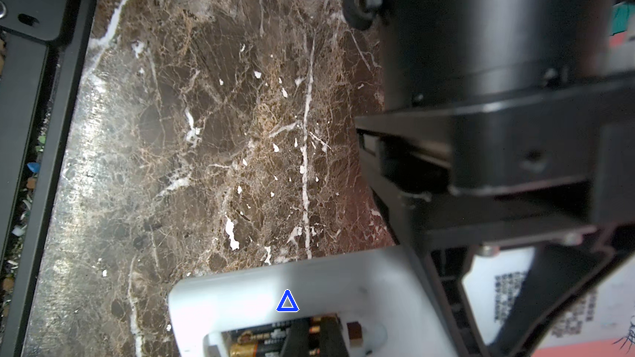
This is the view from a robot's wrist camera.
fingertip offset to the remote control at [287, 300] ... Left by 1 cm, then up by 1 cm, then forward by 1 cm
